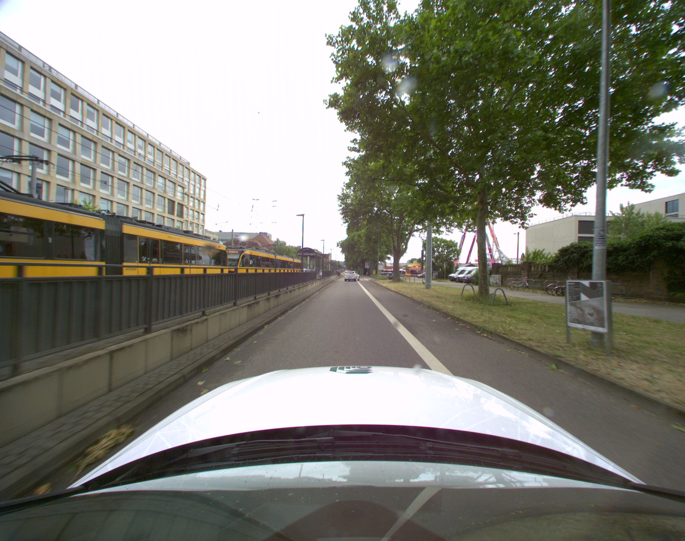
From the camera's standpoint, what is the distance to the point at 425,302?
11.3 m

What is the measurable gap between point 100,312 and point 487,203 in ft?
52.9

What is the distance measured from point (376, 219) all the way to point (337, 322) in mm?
29310

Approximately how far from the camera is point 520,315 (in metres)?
7.79

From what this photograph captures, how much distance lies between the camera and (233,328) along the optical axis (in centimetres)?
603

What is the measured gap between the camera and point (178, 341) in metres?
4.09

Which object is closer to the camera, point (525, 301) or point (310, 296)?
point (525, 301)

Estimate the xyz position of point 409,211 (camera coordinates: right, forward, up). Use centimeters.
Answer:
(370, 1525, 340)

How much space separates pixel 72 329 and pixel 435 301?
11.4m

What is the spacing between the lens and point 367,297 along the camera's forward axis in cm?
1471

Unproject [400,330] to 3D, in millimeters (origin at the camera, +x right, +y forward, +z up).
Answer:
(1373, 6598, -1551)

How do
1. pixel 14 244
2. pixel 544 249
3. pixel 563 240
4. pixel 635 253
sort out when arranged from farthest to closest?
pixel 544 249, pixel 563 240, pixel 635 253, pixel 14 244

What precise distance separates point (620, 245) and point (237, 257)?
28.9m

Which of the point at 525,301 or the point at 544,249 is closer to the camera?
the point at 525,301

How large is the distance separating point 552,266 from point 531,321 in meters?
16.3

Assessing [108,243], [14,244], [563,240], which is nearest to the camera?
[14,244]

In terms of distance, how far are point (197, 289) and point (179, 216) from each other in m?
61.3

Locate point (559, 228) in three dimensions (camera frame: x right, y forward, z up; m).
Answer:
(47.42, 57.15, 8.85)

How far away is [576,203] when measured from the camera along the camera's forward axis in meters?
12.2

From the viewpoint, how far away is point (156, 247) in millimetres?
14231

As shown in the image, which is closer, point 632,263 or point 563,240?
point 632,263

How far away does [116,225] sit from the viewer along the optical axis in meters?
12.1

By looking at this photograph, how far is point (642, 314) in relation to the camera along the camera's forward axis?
8742 millimetres
